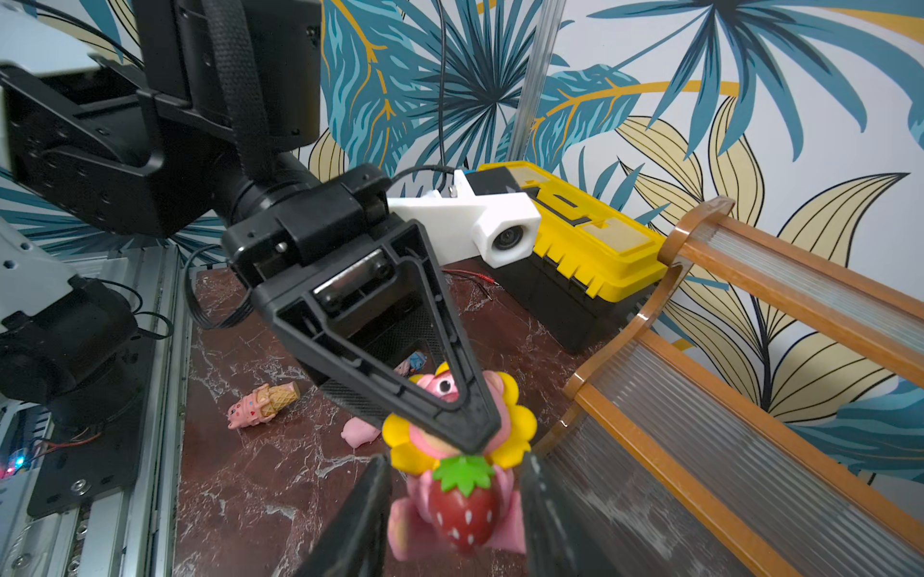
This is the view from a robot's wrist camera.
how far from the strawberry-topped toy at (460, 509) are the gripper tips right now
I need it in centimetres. 1.4cm
